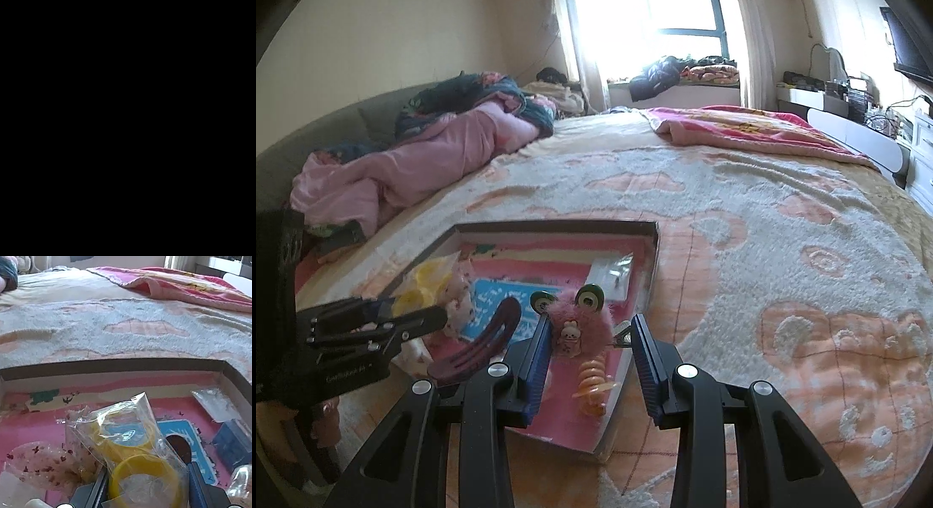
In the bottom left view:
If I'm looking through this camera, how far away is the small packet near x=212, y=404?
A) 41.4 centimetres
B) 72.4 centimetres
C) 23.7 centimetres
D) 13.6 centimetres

C)

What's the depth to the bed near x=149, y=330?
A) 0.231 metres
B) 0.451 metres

B)

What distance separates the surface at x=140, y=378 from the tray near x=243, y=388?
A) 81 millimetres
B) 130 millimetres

B)

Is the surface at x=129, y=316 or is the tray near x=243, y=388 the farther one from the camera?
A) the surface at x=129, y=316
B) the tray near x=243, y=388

A)

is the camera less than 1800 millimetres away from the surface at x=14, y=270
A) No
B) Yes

B)

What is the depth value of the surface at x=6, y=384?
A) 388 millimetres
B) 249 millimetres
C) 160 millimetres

B)

